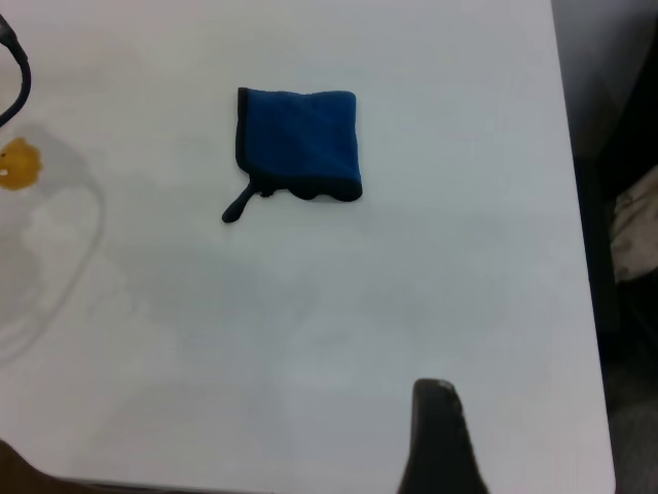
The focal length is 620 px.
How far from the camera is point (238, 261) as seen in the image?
0.528 metres

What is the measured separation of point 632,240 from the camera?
0.818 meters

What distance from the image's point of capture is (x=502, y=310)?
518 mm

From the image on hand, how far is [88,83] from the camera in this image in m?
0.605

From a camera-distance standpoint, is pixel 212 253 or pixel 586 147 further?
pixel 586 147

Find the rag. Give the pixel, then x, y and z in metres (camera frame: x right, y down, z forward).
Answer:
(300, 144), at (-0.021, -0.099, 0.572)

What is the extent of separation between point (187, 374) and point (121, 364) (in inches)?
2.02

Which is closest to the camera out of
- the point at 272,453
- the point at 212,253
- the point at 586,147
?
the point at 272,453

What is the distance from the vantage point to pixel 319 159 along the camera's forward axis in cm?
56.4

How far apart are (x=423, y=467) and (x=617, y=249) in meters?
0.835

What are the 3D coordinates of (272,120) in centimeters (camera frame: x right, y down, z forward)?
(-4.7, -12.3, 58.4)

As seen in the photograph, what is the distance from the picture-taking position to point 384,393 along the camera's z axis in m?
0.484

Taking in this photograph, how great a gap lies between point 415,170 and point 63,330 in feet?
1.084

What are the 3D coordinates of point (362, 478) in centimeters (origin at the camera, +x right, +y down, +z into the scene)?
(2.8, 16.4, 45.6)

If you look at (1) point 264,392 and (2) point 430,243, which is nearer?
(1) point 264,392

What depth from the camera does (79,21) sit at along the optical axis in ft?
2.104

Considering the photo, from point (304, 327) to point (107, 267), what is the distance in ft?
0.564

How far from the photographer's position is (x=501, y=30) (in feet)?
2.160
